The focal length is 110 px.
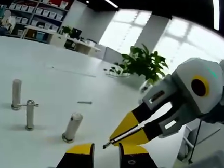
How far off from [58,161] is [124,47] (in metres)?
3.55

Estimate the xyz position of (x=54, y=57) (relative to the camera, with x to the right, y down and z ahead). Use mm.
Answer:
(-346, -168, 593)

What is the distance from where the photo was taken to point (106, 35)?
4087 mm

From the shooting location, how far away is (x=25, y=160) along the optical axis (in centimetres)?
9.7

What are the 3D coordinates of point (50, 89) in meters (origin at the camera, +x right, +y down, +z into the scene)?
(-0.188, 0.013, 0.302)

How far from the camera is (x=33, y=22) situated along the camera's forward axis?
10.157ft

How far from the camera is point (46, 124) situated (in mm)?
187

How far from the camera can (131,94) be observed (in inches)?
26.68

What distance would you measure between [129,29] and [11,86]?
378.5 cm

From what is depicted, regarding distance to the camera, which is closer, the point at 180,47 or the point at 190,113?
the point at 190,113

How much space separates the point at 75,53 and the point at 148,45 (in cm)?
228.4

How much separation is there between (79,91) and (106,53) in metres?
1.16

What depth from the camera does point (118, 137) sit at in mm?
136

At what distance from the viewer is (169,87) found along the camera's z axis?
0.488 feet

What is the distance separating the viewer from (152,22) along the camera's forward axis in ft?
8.97

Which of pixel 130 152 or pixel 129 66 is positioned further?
pixel 129 66

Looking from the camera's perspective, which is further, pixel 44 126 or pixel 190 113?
pixel 44 126

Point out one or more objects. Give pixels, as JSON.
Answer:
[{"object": "fitted cotter pin", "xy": [23, 105]}, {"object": "held cotter pin", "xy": [115, 140]}]
